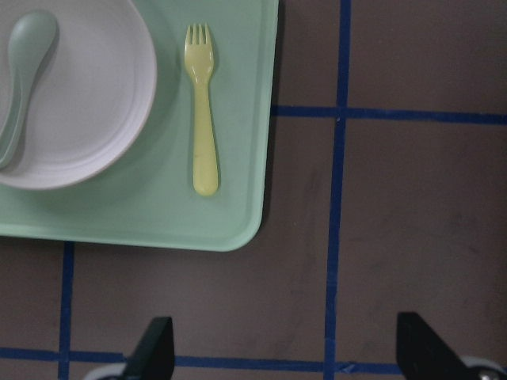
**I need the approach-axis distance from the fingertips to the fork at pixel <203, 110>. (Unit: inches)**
approx. 7.2 in

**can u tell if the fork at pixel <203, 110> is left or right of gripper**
left

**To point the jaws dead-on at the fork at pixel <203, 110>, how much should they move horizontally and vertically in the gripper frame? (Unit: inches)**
2.4 in to the left, 4.4 in up

